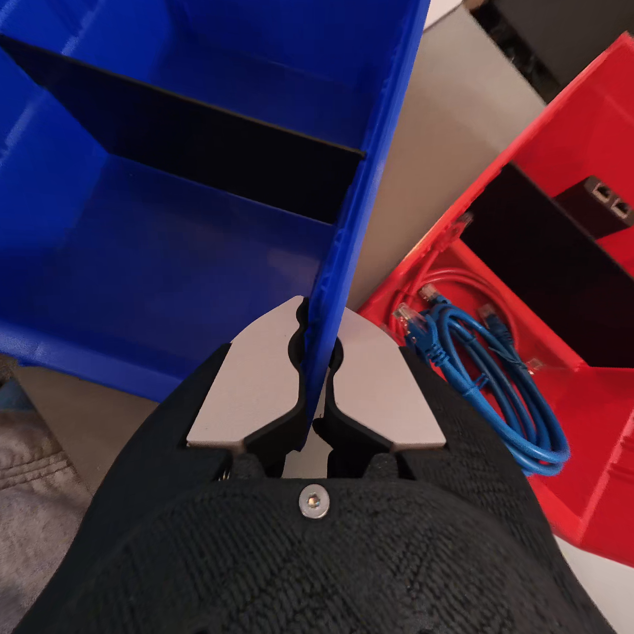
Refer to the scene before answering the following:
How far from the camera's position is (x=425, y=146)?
0.278m

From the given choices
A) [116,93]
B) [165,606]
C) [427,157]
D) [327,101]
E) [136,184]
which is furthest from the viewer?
[427,157]

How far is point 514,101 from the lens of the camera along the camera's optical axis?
31.5 centimetres

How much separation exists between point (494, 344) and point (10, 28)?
1.206ft

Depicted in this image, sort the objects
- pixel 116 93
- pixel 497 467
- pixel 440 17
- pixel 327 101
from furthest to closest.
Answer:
pixel 440 17, pixel 327 101, pixel 116 93, pixel 497 467

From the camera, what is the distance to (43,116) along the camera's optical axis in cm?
16.3

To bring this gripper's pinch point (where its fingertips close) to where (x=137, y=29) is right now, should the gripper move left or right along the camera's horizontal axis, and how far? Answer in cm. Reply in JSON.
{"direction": "left", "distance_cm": 13.6}

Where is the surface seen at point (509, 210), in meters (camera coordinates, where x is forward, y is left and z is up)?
(0.201, -0.146, 0.081)

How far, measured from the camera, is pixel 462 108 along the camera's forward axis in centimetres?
29.7

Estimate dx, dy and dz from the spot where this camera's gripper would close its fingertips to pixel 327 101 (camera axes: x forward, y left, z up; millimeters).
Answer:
(82, -9, 176)

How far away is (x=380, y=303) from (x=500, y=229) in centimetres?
11.3

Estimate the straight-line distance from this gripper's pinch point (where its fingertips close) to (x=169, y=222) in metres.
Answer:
0.139

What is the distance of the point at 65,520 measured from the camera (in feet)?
0.514

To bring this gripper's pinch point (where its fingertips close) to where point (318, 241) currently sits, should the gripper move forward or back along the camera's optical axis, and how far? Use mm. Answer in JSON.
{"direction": "forward", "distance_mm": 61}

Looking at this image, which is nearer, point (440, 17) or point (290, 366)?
point (290, 366)

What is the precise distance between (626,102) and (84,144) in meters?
0.417

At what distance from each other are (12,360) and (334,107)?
303mm

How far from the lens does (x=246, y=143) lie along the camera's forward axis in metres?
0.147

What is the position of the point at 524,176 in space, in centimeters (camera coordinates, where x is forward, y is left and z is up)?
(17.8, -13.9, 9.4)

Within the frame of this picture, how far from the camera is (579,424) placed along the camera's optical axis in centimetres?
21.5

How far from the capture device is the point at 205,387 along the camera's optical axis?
0.078 meters

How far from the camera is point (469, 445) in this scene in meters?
0.063

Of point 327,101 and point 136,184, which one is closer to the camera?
point 136,184

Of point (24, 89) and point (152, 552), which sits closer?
point (152, 552)

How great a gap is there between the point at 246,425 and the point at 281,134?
0.136m

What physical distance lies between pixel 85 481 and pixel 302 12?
1.157 ft

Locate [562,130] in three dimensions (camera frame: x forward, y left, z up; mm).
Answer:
(248, -229, 174)
